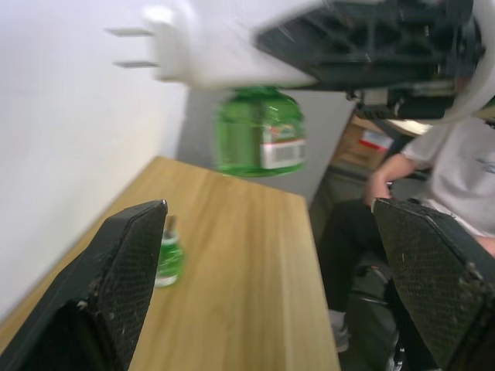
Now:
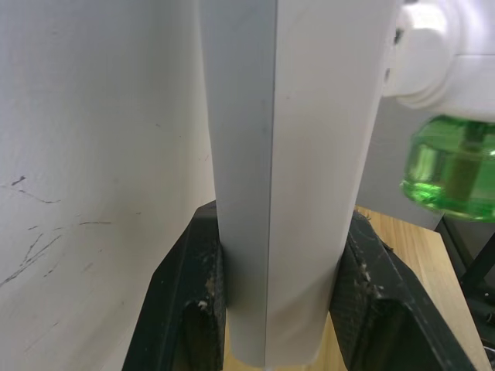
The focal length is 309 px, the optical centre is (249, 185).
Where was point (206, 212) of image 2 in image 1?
on the gripper
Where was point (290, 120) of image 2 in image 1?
out of view
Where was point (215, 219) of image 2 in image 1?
on the gripper
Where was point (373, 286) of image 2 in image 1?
on the gripper
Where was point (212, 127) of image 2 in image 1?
moved
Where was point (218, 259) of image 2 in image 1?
on the gripper
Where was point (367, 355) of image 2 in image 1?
on the gripper
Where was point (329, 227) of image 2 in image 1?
out of view
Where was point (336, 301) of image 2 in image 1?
on the gripper
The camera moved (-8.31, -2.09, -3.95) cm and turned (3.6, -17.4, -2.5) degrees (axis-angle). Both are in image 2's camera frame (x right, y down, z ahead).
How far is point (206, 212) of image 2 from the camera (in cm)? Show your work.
Match in image 1: it moves with the camera, so can't triangulate
Depth by eye ≈ 7.9 cm
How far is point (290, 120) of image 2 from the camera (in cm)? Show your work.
Match in image 1: out of view, so can't triangulate
Depth by eye ≈ 5.4 cm
